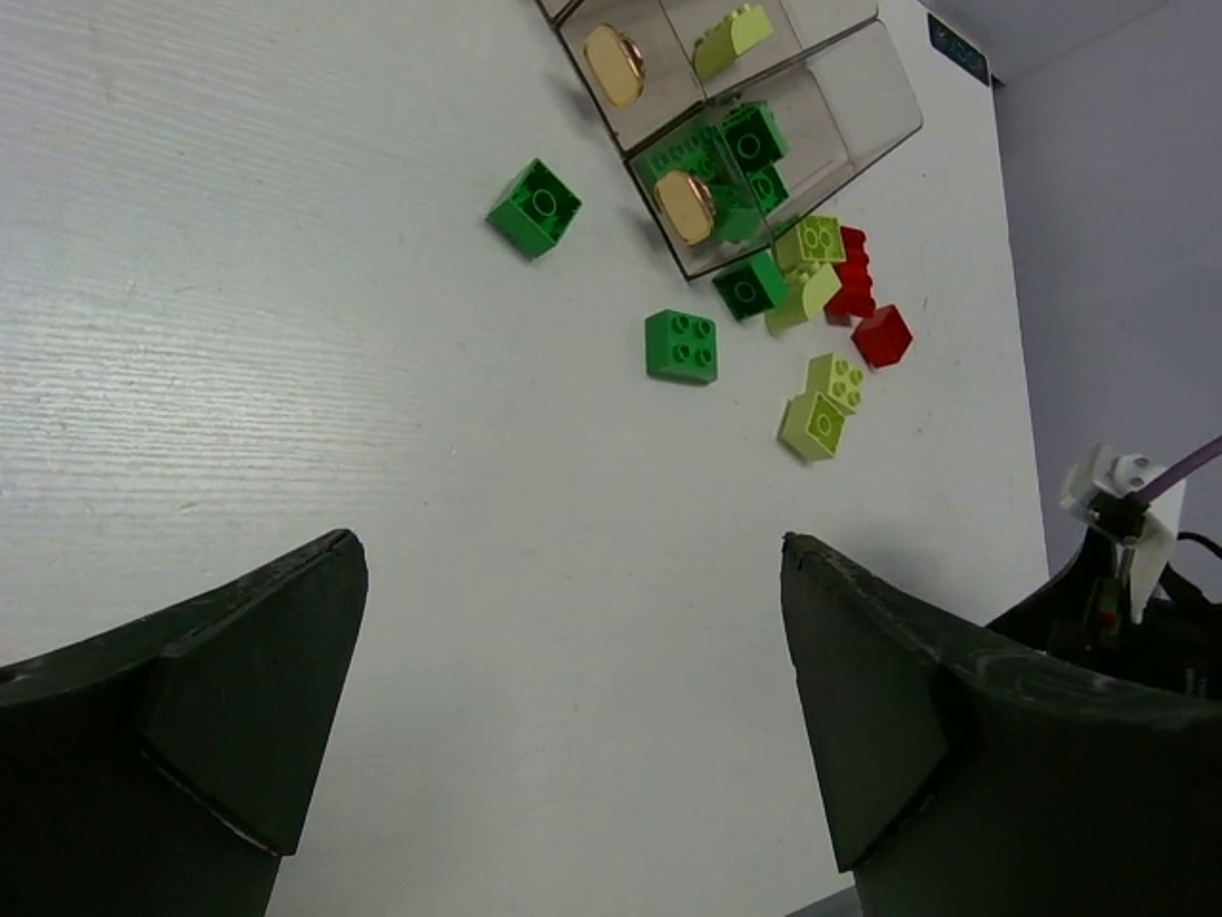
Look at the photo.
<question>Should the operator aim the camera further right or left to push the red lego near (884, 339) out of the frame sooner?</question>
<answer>left</answer>
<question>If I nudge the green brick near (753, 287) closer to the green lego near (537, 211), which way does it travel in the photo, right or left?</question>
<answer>left</answer>
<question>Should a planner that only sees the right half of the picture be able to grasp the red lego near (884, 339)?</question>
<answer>yes</answer>
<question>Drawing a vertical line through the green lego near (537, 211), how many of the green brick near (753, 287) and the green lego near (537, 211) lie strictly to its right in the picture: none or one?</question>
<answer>one</answer>
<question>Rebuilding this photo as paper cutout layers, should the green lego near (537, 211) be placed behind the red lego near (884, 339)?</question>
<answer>no</answer>
